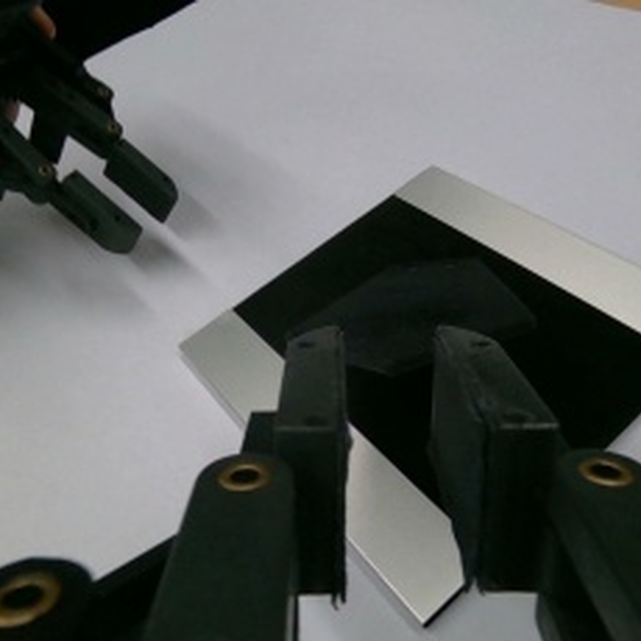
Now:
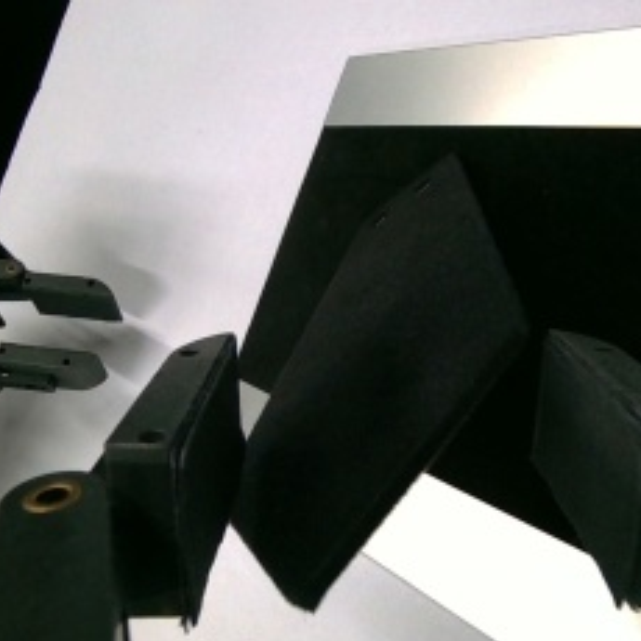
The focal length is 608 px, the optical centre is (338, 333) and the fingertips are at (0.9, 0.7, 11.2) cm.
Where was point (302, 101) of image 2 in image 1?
[381, 171]
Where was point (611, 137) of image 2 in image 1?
[575, 303]
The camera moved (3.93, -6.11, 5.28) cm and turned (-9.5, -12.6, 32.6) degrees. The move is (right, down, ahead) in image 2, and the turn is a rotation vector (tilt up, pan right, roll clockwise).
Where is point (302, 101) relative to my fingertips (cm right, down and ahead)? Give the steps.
In image 1: (381, 171)
Lens distortion: small
With the camera's turn undone = (381, 171) rotated by (9.5, 12.6, -32.6) degrees = (385, 21)
Disparity in x = 385 - 302 = 83 px
Pixels from centre = 385 - 338 = 47 px
Depth = (focal length × move right - pixels from centre × move ahead) / disparity = (608 × 3.93 - 47 × 5.28) / 83 = (2389.44 - 248.16) / 83 = 2141.28 / 83 = 25.8 cm
Right of the camera = (x - centre x) × depth / focal length = (302 - 338) × 25.8 / 608 = -1.5 cm
Down from the camera = (y - centre y) × depth / focal length = (101 - 333) × 25.8 / 608 = -9.8 cm
From the fingertips = (right, down, depth) - fingertips = (-1.5, -9.8, 25.8) - (0.9, 0.7, 11.2) = (-2.4, -10.5, 14.6) cm
Between the fingers? no
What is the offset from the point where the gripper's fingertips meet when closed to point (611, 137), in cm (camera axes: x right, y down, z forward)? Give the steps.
In image 1: (575, 303)
Lens distortion: small
With the camera's turn undone = (575, 303) rotated by (9.5, 12.6, -32.6) degrees = (658, 10)
Disparity in y = 10 - 137 = -127 px
Pixels from centre = 10 - 333 = -323 px
Depth = (focal length × move down - pixels from centre × move ahead) / disparity = (608 × (-6.11) - (-323) × 5.28) / (-127) = (-3714.88 - (-1705.44)) / (-127) = -2009.44 / (-127) = 15.8 cm
Right of the camera = (x - centre x) × depth / focal length = (611 - 338) × 15.8 / 608 = 7.1 cm
Down from the camera = (y - centre y) × depth / focal length = (137 - 333) × 15.8 / 608 = -5.1 cm
From the fingertips = (right, down, depth) - fingertips = (7.1, -5.1, 15.8) - (0.9, 0.7, 11.2) = (6.2, -5.8, 4.6) cm
Between the fingers? no
